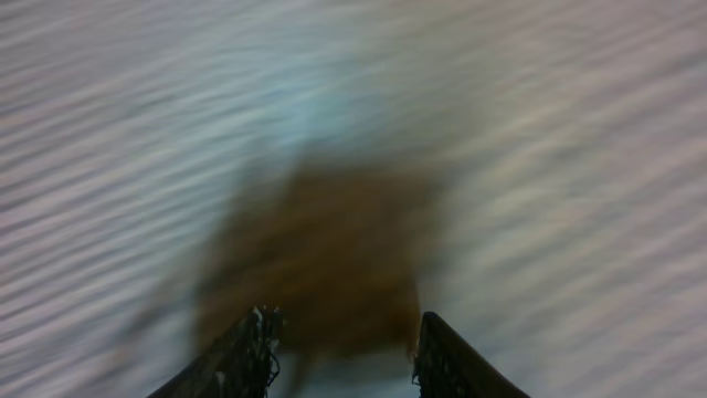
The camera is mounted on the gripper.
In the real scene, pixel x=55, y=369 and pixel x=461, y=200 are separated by 4 in, point to point.
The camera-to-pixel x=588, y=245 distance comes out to 4 in.
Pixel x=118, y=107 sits 3 in from the camera.
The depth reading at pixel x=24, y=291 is 3 in.
